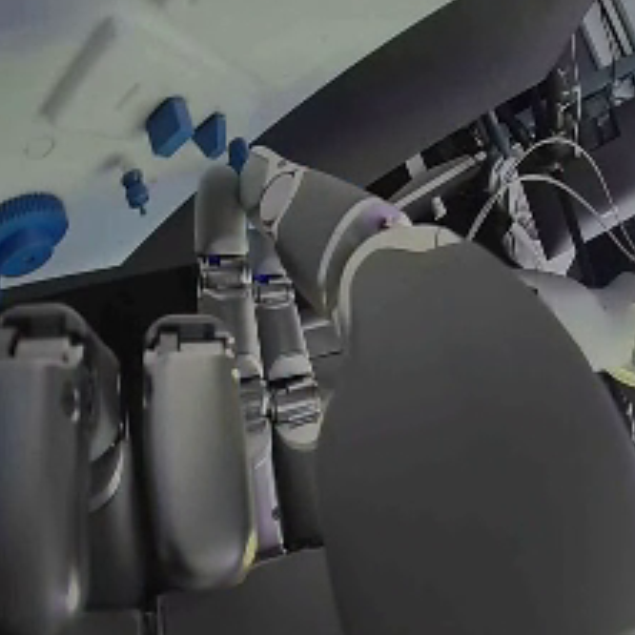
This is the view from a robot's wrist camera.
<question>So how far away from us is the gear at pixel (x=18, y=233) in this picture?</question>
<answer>7.2 inches.</answer>
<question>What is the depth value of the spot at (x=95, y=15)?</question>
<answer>4.5 inches.</answer>
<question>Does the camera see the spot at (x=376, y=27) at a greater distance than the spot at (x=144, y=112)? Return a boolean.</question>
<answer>True</answer>
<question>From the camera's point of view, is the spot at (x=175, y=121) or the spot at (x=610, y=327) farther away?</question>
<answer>The spot at (x=610, y=327).</answer>
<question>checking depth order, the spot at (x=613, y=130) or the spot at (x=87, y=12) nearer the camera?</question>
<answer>The spot at (x=87, y=12).</answer>
